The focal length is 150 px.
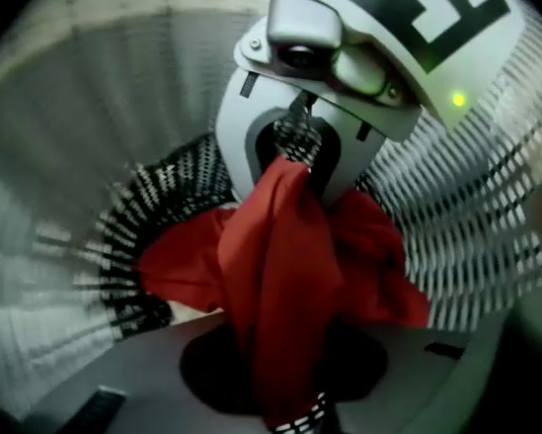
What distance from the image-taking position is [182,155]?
176 millimetres

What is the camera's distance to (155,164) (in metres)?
0.155

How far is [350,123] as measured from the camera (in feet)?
0.217

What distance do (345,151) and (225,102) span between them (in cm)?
7.3

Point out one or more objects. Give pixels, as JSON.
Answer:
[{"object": "small green light", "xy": [454, 98]}, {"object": "red garment", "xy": [278, 263]}]

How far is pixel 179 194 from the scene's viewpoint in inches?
7.90

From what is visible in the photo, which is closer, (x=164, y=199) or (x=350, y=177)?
(x=350, y=177)

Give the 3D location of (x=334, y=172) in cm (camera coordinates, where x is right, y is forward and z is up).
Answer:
(4.0, 9.0, 2.9)

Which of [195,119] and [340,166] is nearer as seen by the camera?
[340,166]

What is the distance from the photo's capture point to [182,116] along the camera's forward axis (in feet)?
0.472

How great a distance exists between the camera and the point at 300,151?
0.226 metres

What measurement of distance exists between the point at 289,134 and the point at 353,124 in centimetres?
17.1

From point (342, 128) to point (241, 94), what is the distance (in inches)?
2.22

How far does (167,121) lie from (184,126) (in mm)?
22

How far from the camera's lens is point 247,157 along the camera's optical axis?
9.3cm

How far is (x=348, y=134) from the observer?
7.1 cm

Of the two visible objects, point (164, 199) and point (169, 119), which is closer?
point (169, 119)

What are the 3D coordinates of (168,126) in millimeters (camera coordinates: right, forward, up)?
(-117, 140, 106)
